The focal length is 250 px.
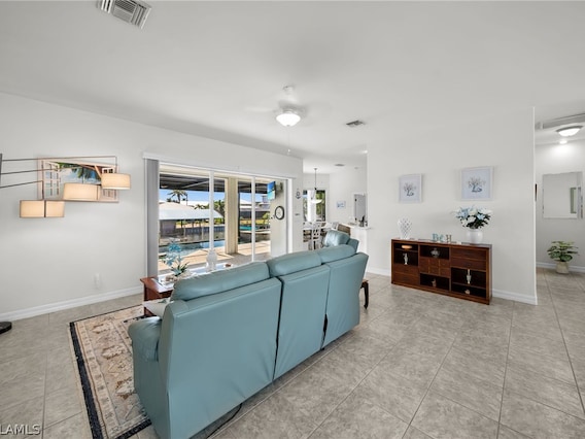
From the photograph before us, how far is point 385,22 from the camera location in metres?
1.93

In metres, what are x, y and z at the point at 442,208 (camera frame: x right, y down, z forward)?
(2.62, -0.19, 4.39)

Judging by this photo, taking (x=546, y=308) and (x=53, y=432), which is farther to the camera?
(x=546, y=308)

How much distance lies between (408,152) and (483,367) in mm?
3718

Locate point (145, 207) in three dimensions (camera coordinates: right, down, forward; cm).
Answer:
(-243, -20, 423)

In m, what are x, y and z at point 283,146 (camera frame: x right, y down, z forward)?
(-0.20, -1.65, 5.77)

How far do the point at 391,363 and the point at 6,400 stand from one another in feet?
9.75

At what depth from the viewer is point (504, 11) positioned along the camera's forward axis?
183 centimetres

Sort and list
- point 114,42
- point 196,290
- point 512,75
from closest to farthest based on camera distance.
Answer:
point 196,290
point 114,42
point 512,75

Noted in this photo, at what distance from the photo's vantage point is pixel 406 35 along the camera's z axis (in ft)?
6.79

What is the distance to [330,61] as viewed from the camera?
2.44 meters

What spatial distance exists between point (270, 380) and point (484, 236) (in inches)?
155

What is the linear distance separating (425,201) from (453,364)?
3.04 metres

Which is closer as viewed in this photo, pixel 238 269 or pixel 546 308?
pixel 238 269

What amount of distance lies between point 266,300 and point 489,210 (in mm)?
3840

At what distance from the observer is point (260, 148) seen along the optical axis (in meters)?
5.98

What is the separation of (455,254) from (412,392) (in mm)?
2690

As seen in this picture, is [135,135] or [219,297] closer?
[219,297]

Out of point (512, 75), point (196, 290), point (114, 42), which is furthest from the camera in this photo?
point (512, 75)

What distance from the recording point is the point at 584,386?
1.89 meters

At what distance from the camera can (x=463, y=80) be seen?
279 cm

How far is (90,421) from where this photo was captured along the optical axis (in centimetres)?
167

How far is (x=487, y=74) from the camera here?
8.75 feet
